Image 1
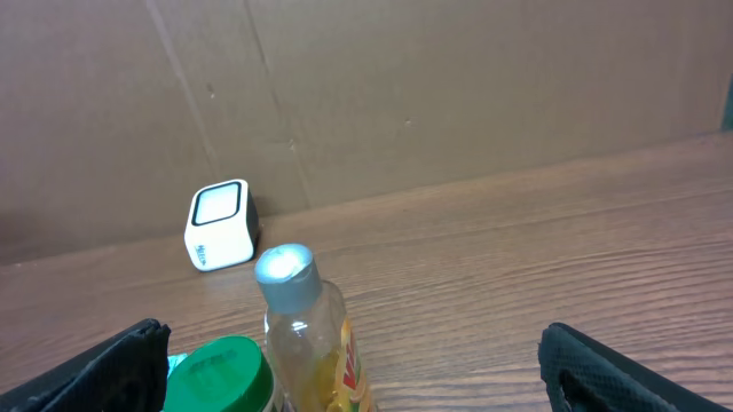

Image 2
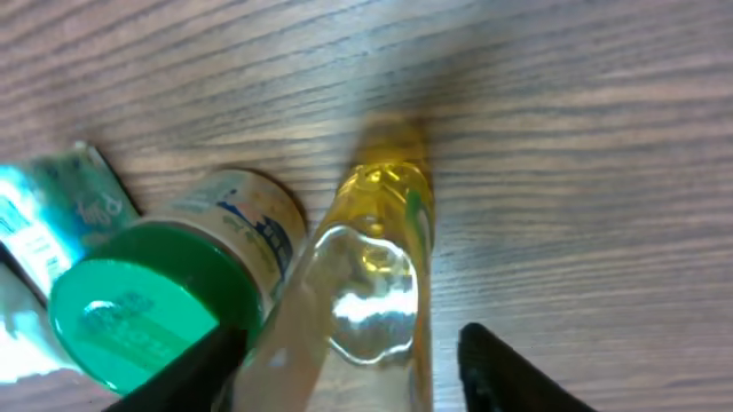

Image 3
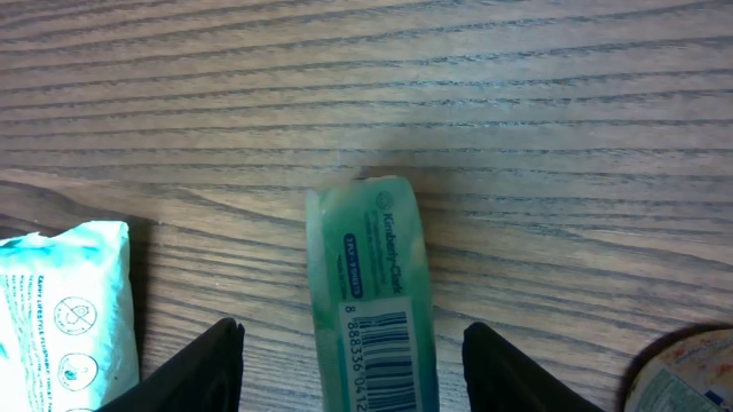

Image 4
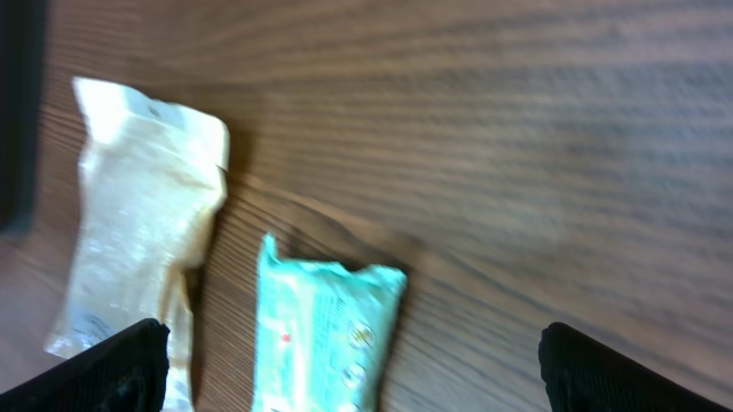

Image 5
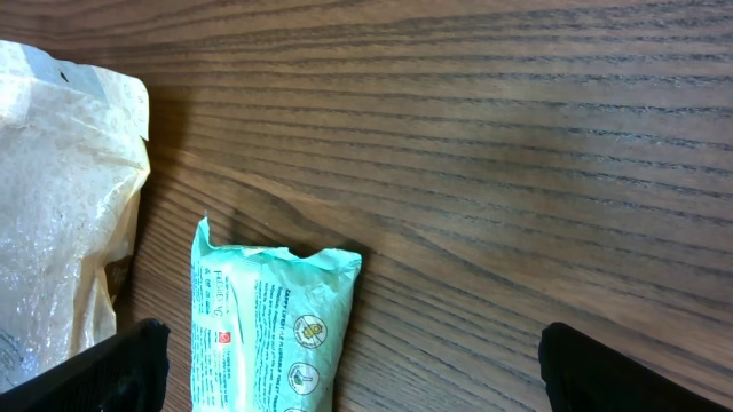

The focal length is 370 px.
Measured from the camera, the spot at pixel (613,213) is 12.0 centimetres away.
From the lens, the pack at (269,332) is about 14.4 centimetres away.
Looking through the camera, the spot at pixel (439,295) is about 14.5 centimetres away.
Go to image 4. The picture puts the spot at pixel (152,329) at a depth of 8.8 centimetres.
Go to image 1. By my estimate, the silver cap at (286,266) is 18.5 centimetres from the camera.
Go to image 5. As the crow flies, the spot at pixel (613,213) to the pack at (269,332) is 12.9 centimetres.
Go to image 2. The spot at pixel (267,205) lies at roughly 16.3 centimetres from the camera.
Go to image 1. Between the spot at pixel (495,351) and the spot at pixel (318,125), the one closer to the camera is the spot at pixel (495,351).
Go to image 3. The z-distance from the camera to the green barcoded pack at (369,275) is 8.2 centimetres.
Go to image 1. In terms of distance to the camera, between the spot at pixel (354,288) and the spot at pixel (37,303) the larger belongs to the spot at pixel (37,303).
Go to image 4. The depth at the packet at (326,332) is 17.6 centimetres.
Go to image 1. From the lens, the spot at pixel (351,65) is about 55.4 centimetres away.
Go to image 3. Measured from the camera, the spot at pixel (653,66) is 11.7 centimetres away.
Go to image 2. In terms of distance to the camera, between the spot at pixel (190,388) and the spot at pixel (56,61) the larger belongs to the spot at pixel (56,61).
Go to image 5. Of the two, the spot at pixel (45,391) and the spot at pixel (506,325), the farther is the spot at pixel (506,325).
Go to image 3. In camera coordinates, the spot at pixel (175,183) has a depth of 14.5 centimetres.
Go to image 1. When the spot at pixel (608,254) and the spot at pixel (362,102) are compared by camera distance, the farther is the spot at pixel (362,102).
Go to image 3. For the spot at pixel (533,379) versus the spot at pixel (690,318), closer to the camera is the spot at pixel (533,379).
